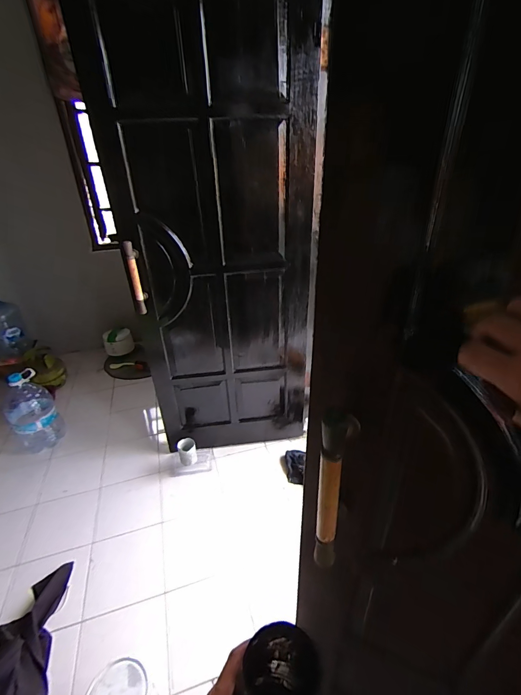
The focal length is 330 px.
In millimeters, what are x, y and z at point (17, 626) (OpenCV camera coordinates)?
(-946, 1088, 1298)

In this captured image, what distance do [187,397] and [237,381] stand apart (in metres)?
0.310

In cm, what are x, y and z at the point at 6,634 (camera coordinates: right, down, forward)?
(-98.0, 110.8, 128.8)

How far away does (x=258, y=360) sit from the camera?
167.1 cm

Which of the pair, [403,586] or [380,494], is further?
[403,586]

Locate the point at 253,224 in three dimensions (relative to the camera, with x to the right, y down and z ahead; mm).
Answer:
(-28, -493, 1340)

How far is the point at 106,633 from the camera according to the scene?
128.8 cm

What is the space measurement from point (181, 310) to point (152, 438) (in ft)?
5.070

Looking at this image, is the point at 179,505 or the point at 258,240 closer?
the point at 258,240

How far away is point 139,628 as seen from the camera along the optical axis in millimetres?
1299

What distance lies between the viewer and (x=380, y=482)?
1.633 ft

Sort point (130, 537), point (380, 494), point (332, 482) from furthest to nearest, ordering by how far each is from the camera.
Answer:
point (130, 537), point (380, 494), point (332, 482)

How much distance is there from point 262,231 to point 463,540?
1.188 metres

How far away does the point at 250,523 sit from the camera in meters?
1.781

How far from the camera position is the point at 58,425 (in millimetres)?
2092

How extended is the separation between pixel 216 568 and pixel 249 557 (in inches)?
6.74

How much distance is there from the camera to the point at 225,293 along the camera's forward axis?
1.447 meters

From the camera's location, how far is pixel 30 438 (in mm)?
2078

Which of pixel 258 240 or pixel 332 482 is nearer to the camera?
pixel 332 482

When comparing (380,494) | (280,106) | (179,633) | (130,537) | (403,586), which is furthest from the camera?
(130,537)

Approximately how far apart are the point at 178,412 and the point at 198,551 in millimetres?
700

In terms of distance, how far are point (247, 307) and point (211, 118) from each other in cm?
71.4

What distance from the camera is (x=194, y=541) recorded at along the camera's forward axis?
167.9 centimetres
